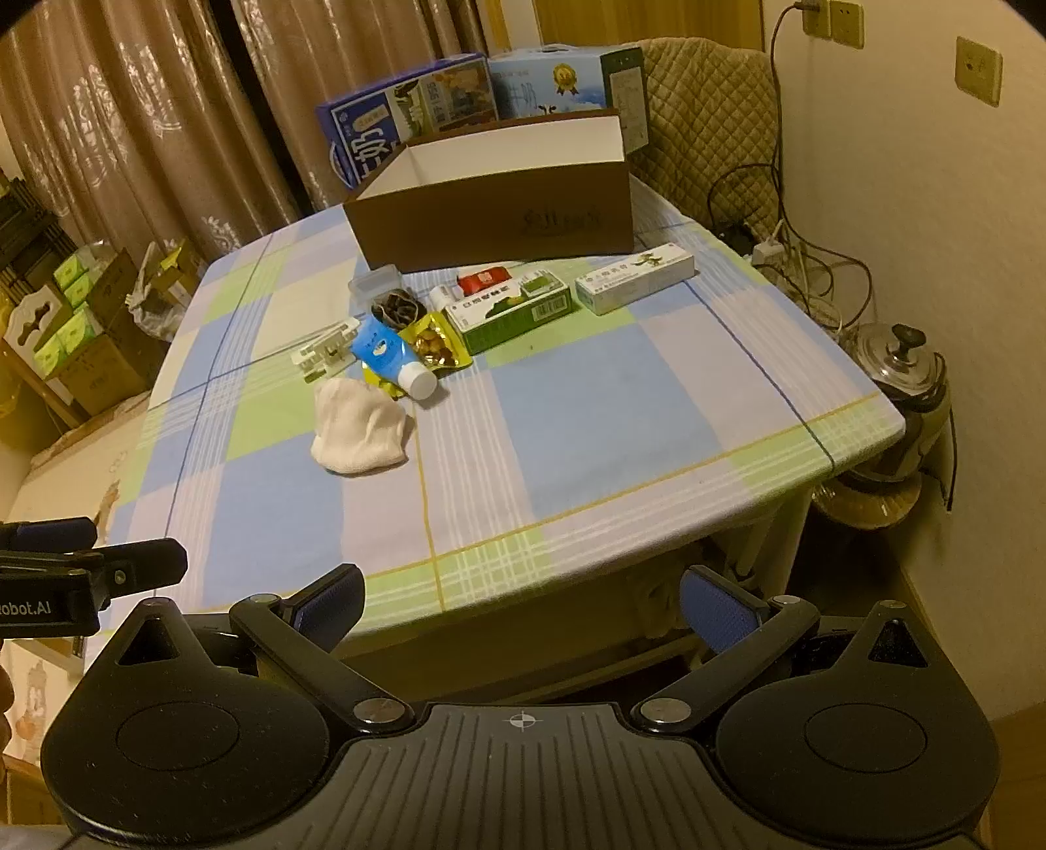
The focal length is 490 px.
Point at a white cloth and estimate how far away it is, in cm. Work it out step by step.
Position in the image: (361, 423)
Opposite edges: (356, 473), (363, 382)
Span in pixels = √((363 − 356)² + (473 − 382)²) = 91 px
Physical span ≈ 7.5 cm
Distance from the camera = focal length × physical span ÷ span in pixels = 490 × 7.5 ÷ 91 = 40.4 cm
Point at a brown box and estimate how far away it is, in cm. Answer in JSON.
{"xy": [524, 187], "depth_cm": 48.1}
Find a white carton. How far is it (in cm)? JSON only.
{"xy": [644, 272], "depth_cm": 45.9}
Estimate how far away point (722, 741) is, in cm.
4.9
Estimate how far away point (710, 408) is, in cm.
37.0
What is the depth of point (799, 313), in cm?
41.9
